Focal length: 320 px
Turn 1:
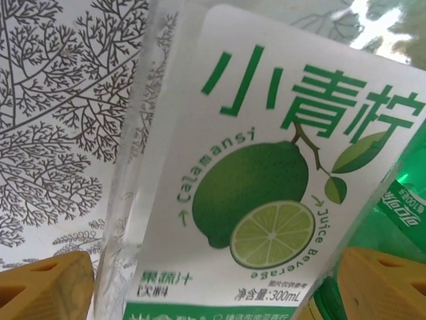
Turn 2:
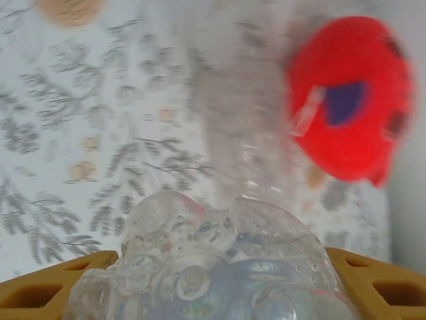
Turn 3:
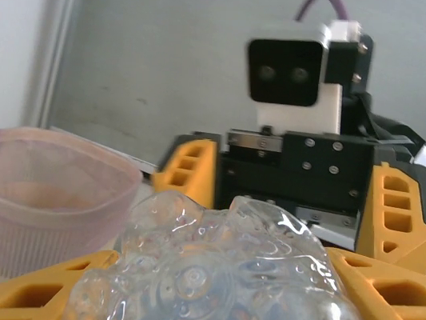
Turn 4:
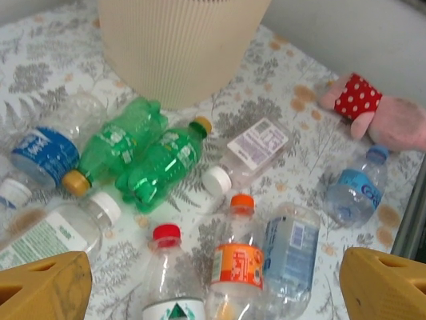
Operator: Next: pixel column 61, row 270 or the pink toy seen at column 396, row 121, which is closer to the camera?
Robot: pixel column 61, row 270
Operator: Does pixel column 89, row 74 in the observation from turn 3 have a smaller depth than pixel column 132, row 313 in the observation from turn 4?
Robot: no
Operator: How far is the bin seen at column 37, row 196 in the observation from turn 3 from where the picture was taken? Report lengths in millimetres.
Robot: 592
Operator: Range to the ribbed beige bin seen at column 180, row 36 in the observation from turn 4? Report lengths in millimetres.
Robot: 381
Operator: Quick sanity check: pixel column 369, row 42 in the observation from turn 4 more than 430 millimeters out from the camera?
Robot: yes
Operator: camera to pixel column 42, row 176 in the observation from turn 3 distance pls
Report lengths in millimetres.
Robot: 582
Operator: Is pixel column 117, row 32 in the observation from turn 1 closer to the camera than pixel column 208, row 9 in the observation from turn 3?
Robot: yes
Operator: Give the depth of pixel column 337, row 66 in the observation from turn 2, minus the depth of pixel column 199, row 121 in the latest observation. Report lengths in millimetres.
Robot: -235
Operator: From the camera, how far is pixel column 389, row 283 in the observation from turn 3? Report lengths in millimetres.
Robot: 72
